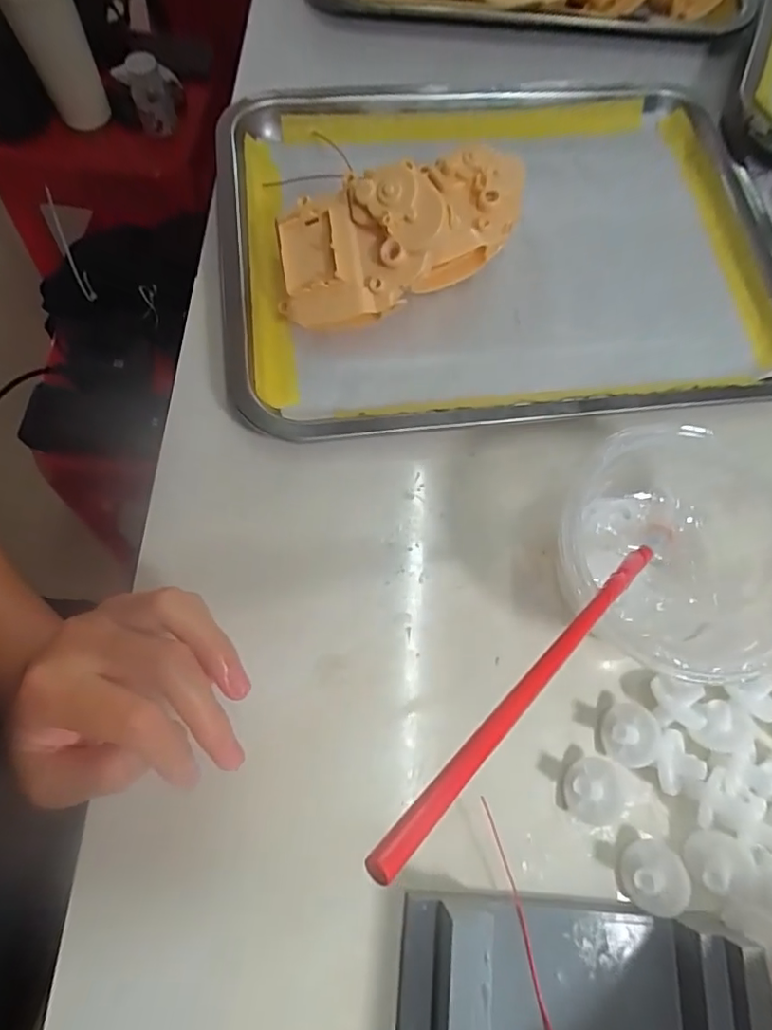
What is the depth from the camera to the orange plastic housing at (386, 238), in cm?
31.2
